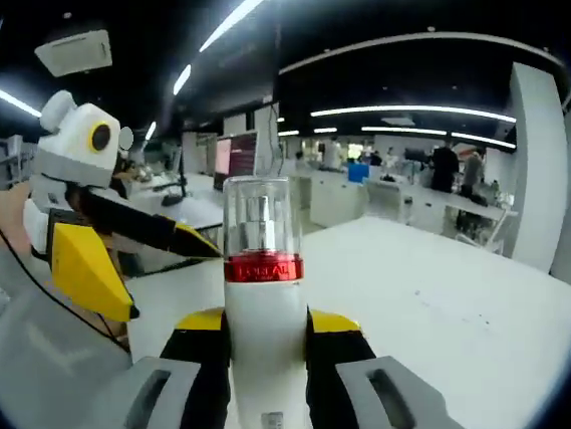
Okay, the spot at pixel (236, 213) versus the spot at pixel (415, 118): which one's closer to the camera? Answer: the spot at pixel (236, 213)
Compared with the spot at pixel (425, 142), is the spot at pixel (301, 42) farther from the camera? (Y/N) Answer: N
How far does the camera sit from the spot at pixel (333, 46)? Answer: 7.3 ft
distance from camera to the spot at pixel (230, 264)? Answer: 0.3 ft
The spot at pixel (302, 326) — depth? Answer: 0.3 ft
